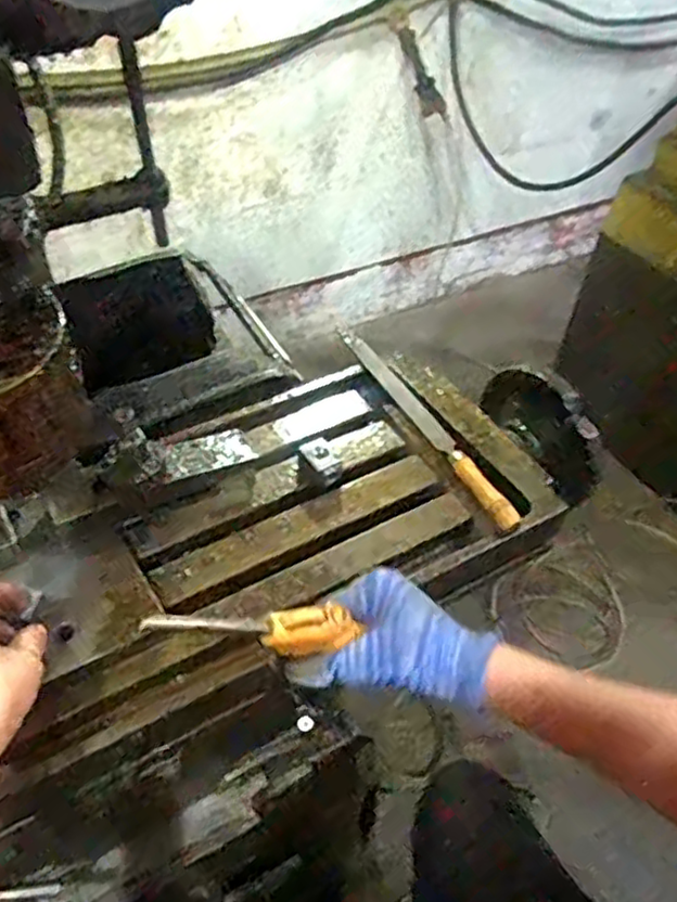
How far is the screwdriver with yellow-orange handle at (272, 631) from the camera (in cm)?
40.0
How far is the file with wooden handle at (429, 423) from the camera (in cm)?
65.9
